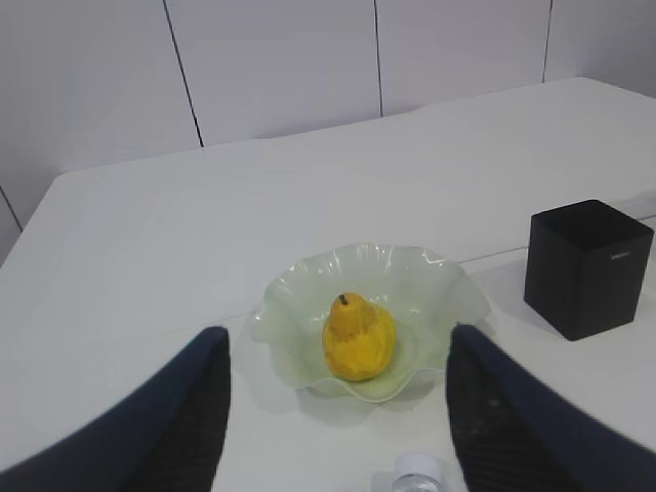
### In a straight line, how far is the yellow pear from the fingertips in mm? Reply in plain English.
The distance from the fingertips to the yellow pear is 318 mm.

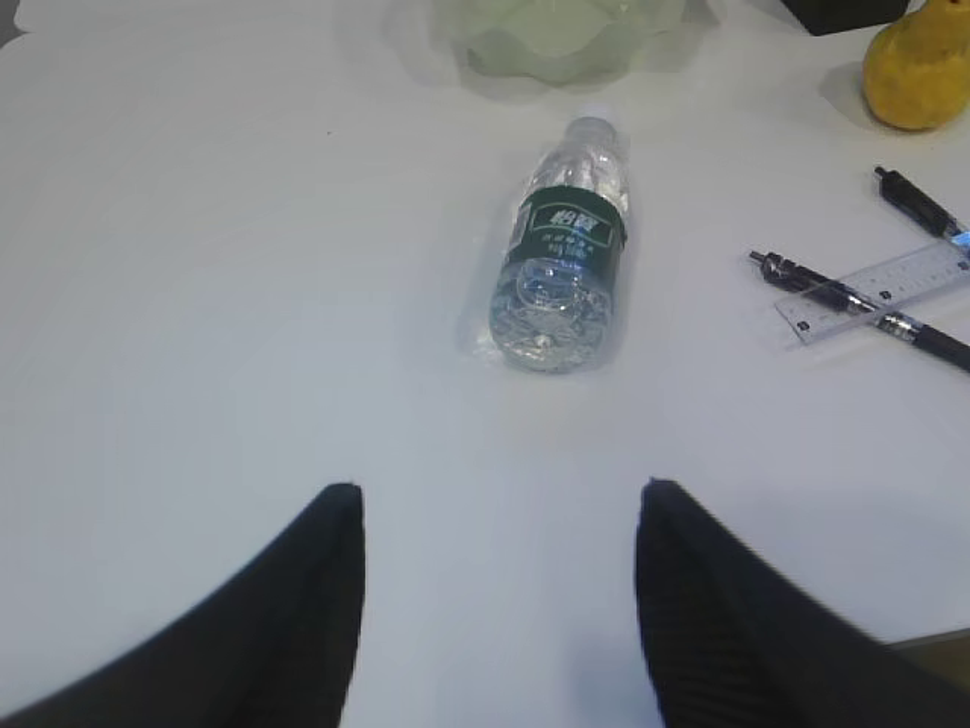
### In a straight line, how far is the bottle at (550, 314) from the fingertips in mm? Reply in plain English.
The distance from the fingertips to the bottle at (550, 314) is 244 mm.

